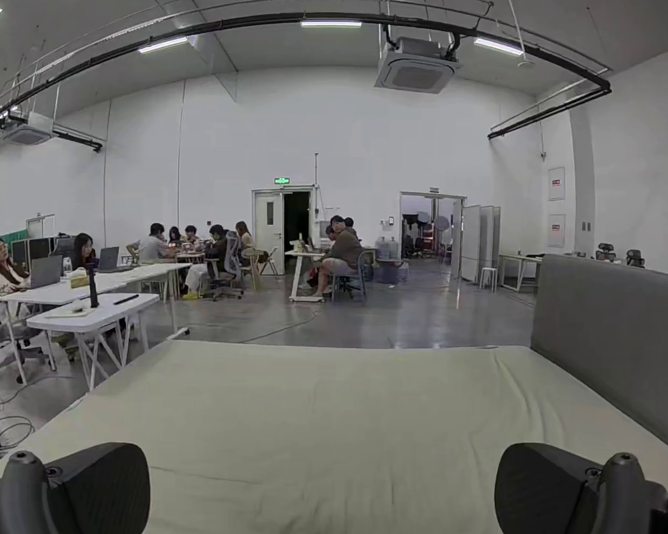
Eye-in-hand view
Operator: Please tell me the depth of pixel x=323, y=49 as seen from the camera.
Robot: Approx. 5.86 metres.
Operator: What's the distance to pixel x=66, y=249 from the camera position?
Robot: Approx. 2.38 metres.
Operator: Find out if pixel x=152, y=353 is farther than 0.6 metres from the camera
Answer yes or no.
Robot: Yes.
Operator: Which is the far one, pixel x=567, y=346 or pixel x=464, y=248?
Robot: Pixel x=464, y=248.
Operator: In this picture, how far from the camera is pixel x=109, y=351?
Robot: Approx. 1.11 metres.
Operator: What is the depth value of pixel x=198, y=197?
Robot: Approx. 6.98 metres.
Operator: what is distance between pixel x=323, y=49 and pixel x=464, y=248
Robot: Approx. 5.65 metres.
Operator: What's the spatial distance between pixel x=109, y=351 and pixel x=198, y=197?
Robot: Approx. 6.65 metres.
